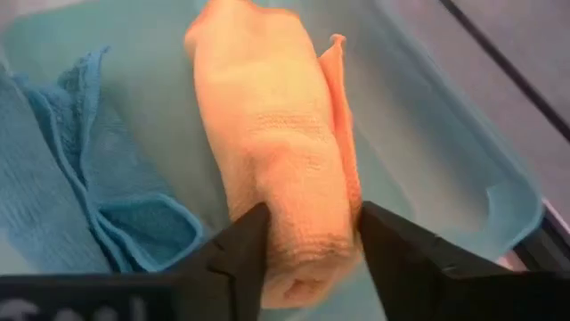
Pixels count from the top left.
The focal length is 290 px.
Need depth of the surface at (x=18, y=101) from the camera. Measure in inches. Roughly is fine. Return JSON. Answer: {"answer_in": 5}
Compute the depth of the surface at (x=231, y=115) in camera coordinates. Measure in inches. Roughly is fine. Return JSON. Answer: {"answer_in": 5}
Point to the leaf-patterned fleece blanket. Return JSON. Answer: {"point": null}
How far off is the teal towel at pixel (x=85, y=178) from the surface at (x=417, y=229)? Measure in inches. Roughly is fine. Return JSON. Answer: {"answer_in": 5}
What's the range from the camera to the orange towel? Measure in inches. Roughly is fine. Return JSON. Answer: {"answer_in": 4}
